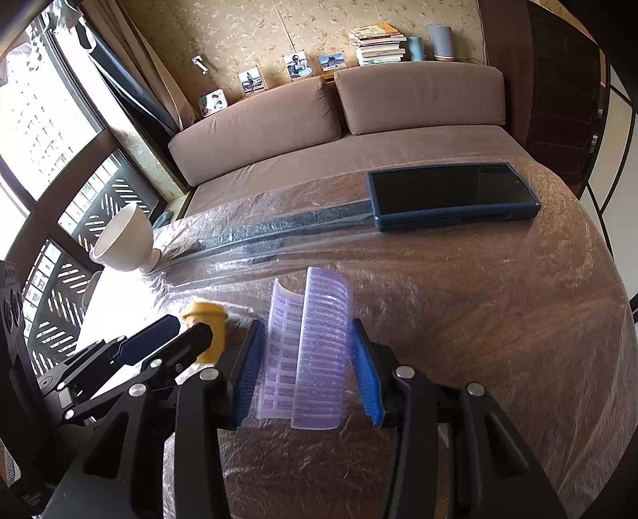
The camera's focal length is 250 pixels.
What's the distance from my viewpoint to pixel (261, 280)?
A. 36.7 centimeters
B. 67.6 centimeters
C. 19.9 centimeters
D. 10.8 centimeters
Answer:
C
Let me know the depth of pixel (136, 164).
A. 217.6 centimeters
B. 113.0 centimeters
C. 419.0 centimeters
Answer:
B
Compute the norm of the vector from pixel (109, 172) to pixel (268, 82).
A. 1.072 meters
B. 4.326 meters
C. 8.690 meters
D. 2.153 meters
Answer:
A
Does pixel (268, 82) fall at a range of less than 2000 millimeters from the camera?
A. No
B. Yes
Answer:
B
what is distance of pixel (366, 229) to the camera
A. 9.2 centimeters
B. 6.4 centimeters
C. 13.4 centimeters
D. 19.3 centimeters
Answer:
D
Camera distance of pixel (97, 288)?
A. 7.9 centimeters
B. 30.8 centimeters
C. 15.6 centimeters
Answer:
B
